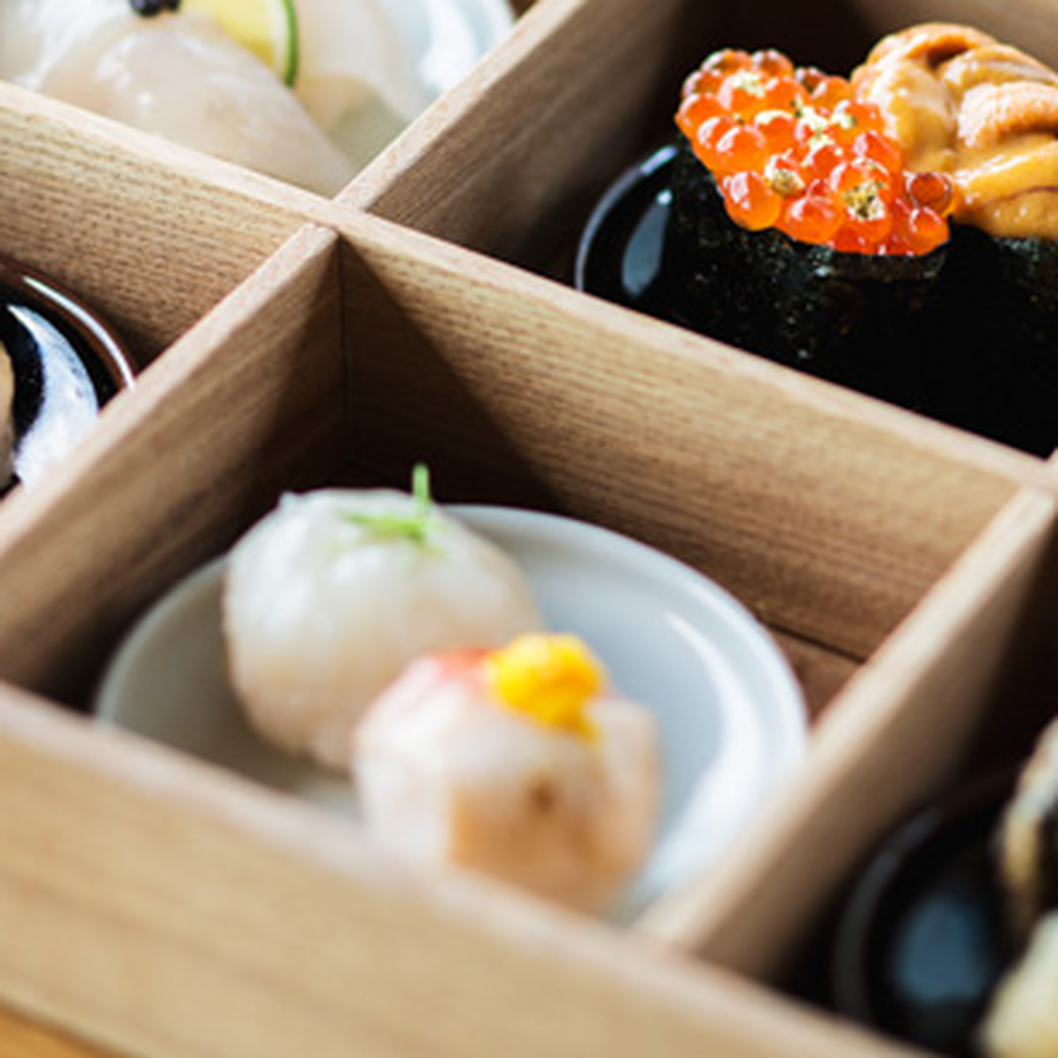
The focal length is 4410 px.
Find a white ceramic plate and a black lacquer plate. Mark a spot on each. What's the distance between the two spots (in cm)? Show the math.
White ceramic plate: pixel (577, 594), depth ≈ 59.6 cm
Black lacquer plate: pixel (642, 280), depth ≈ 64.6 cm
Difference across the image ≈ 4.4 cm
Depth difference = 64.6 - 59.6 = 5.0 cm
Distance = √(difference across the image² + depth difference²) = √(4.4² + 5.0²) = 6.7 cm
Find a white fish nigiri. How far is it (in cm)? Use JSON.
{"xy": [149, 74], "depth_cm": 65.3}
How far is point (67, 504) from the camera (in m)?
0.566
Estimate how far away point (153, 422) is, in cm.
57.7
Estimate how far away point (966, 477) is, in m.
0.575
